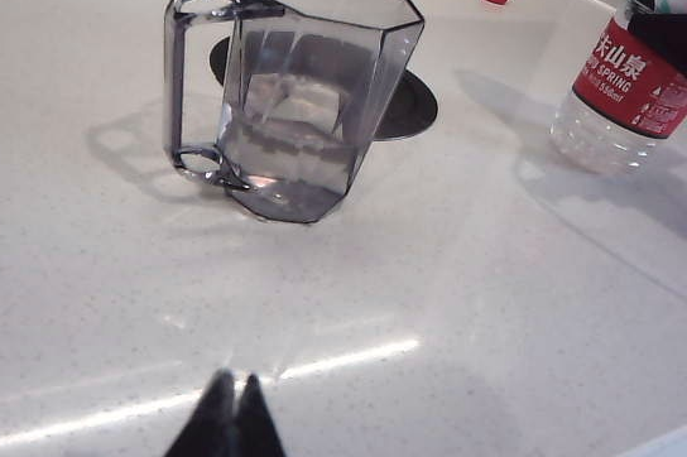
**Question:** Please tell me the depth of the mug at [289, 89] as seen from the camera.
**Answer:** 0.235 metres

